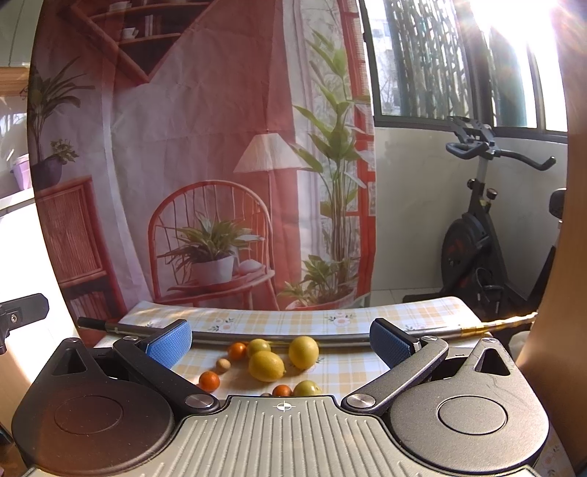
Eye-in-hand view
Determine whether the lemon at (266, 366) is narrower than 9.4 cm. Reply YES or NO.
YES
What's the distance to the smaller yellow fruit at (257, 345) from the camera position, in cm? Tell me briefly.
The depth is 49.3 cm.
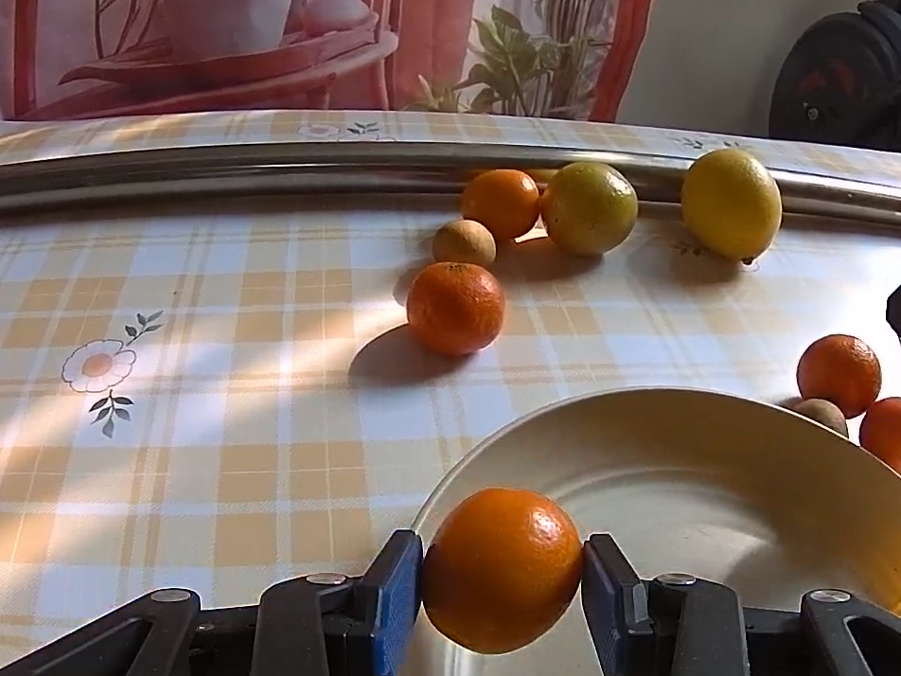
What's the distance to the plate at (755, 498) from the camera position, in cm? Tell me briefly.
The depth is 23.5 cm.
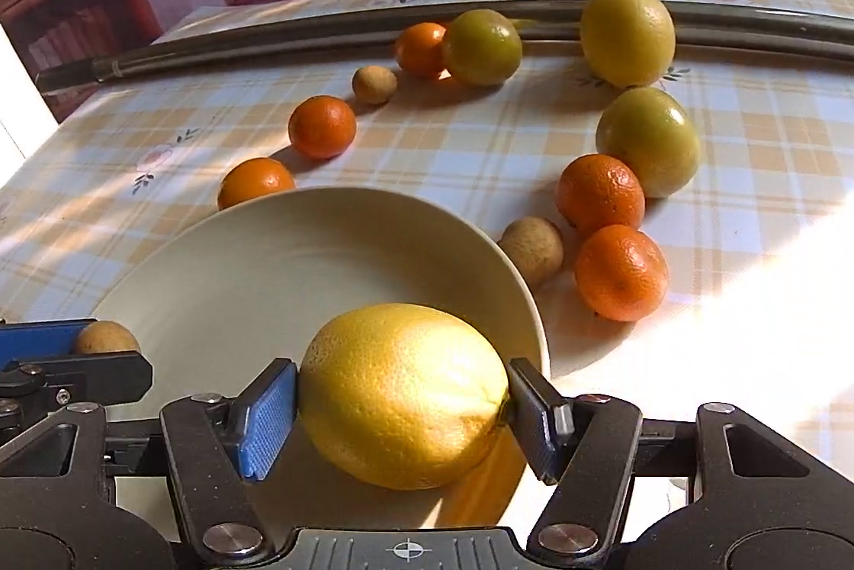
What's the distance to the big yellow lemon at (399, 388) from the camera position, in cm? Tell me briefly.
The depth is 11.8 cm.
